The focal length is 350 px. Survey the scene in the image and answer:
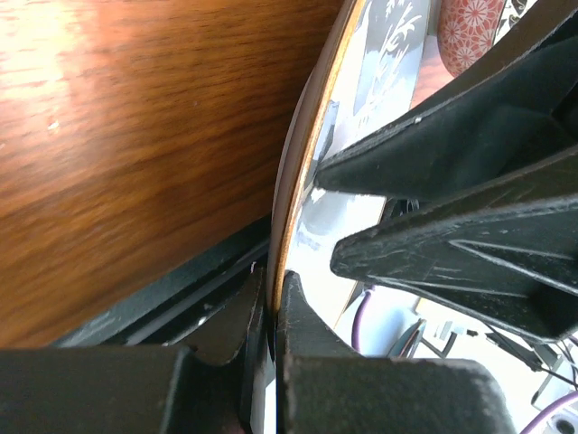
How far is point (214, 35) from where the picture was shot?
0.12 m

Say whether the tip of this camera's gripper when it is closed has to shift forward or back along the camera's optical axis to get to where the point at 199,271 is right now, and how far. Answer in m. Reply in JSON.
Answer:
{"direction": "forward", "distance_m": 0.020}

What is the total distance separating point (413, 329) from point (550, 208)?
0.60 m

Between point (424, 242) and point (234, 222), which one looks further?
point (234, 222)

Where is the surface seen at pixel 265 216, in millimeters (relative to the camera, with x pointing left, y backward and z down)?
(16, -190, -2)

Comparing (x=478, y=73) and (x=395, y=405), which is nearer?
(x=395, y=405)

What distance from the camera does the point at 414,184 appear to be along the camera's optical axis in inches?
5.75

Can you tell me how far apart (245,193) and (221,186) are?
17 millimetres

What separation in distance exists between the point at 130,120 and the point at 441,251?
10.7cm

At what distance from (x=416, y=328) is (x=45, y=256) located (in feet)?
2.12

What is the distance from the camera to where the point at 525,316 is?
0.398 ft

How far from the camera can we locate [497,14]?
200mm

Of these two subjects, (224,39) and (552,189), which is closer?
(552,189)

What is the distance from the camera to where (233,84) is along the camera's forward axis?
5.42 inches

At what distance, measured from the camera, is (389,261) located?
114mm

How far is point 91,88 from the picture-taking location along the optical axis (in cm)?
9.9

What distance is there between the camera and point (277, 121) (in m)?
0.17

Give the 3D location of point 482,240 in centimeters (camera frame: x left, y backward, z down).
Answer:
(-5.6, -10.5, 0.6)

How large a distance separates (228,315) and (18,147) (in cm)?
7.0

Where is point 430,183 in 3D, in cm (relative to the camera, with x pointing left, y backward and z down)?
(-5.6, -14.6, -1.5)

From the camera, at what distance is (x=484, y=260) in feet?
0.38

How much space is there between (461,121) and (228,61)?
89mm

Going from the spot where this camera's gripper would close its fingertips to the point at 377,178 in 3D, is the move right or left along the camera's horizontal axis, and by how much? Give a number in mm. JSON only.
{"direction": "right", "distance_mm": 42}

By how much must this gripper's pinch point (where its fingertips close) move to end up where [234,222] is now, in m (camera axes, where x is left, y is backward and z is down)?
(0.021, -0.023, -0.023)

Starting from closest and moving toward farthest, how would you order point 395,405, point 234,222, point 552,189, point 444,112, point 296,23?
point 395,405
point 552,189
point 444,112
point 296,23
point 234,222

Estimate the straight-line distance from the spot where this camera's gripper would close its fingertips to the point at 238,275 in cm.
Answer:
5.2

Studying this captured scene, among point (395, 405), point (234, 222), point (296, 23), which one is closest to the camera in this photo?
point (395, 405)
